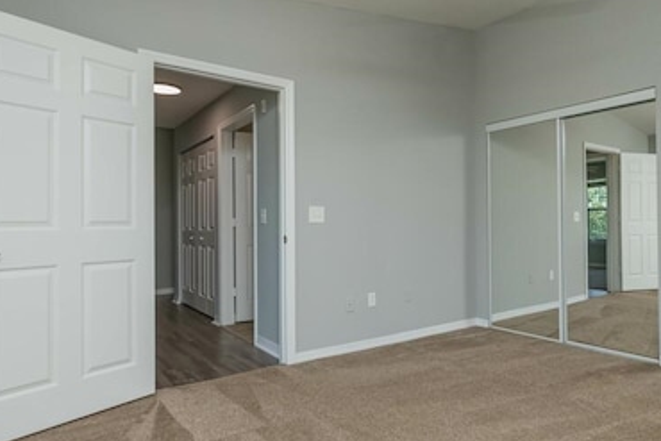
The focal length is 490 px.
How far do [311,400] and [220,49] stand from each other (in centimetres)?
254

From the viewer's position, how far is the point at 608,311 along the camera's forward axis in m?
3.85

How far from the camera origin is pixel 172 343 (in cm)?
469

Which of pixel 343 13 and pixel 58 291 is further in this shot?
pixel 343 13

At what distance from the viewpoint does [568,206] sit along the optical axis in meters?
4.05

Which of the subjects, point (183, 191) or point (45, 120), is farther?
point (183, 191)

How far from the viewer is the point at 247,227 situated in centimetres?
559

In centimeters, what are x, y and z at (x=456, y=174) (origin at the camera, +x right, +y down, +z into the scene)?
(127, -46, 470)

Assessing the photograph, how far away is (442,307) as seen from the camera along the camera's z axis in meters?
4.57

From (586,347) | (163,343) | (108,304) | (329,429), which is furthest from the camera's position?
(163,343)

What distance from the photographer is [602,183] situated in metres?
3.88

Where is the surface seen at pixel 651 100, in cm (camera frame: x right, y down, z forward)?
(234, -87, 327)

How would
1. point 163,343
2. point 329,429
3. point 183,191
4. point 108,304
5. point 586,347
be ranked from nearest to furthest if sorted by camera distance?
point 329,429 → point 108,304 → point 586,347 → point 163,343 → point 183,191

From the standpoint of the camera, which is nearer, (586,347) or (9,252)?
(9,252)

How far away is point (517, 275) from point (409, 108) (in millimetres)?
1889

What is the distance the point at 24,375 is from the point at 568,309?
12.6 feet

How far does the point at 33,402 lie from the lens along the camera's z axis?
2.72 metres

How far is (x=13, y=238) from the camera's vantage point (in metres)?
2.68

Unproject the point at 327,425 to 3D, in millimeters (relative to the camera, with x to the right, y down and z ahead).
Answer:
(3, 1091, 2596)

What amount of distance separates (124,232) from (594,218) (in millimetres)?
3646

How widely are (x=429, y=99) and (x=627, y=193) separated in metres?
1.94

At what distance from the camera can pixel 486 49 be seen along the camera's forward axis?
4624 mm

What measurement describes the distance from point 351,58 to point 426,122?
94 centimetres
